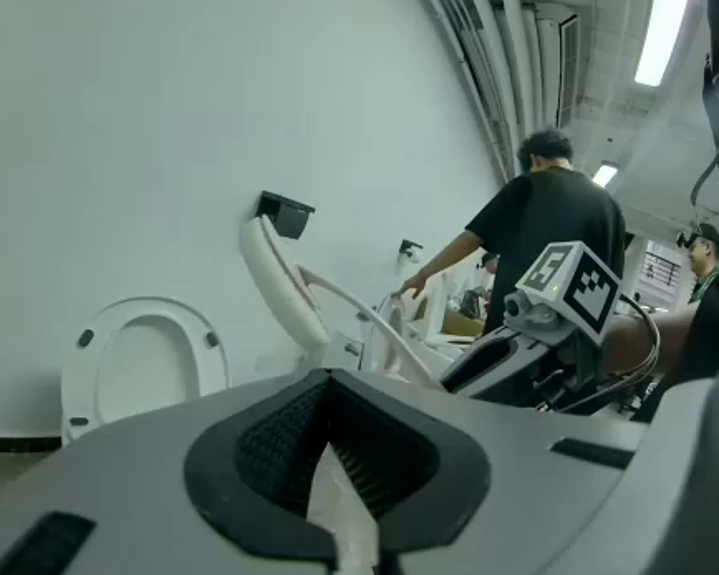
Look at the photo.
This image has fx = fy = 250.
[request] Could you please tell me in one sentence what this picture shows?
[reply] A gripper's camera looks out over a room with toilet fixtures along a pale wall, where people are standing on the right.
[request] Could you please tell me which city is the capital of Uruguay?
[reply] Montevideo
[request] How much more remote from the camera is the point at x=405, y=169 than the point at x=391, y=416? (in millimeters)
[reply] 1286 millimeters
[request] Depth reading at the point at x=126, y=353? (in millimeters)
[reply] 393 millimeters
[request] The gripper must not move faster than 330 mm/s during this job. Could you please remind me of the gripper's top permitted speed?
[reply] The gripper's top permitted speed is 330 mm/s.
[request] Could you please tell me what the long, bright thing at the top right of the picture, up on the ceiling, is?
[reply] A ceiling light
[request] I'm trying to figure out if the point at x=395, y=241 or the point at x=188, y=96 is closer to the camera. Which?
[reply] the point at x=188, y=96
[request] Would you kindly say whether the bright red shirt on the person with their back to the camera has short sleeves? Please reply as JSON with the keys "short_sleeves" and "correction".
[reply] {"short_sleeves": true, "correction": "The shirt is black, not bright red."}
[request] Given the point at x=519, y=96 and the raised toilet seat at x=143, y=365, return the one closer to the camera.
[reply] the raised toilet seat at x=143, y=365
